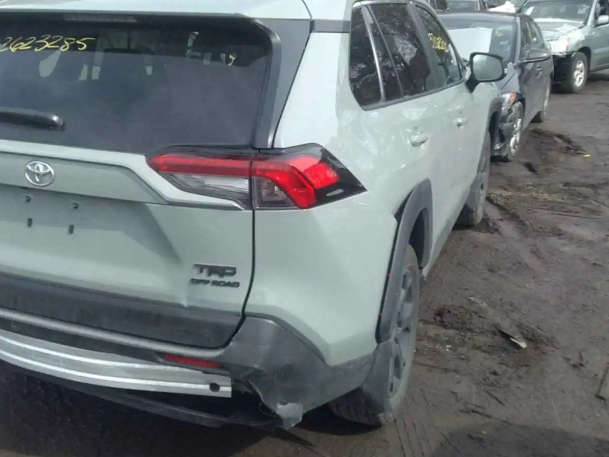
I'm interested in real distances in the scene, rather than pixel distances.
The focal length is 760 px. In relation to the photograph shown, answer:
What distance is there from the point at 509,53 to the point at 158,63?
769cm

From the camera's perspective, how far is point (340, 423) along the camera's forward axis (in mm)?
3680

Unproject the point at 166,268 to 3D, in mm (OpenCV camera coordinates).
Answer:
(-488, 142, 2665)

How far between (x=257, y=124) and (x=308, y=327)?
0.73m

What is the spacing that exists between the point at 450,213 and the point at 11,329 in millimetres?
2834

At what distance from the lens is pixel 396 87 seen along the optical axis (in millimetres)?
3590

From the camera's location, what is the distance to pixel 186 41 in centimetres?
279

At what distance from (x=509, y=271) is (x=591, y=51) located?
10.8 meters

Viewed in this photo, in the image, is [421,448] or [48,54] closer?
[48,54]

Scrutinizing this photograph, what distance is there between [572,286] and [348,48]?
10.4 ft

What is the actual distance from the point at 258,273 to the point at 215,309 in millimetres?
195

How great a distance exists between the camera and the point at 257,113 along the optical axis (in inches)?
103

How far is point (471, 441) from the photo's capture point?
3.61 metres

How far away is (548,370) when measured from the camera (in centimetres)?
427

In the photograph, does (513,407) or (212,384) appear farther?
(513,407)

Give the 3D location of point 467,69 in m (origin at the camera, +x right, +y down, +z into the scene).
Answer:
(1.16, -1.13, 5.48)

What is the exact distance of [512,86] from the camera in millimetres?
8569

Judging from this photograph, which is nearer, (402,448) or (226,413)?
(226,413)

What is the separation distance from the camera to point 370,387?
10.7 feet

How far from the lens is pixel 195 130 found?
8.60 ft

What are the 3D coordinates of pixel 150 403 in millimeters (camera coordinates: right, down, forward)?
(-576, 652, 2826)
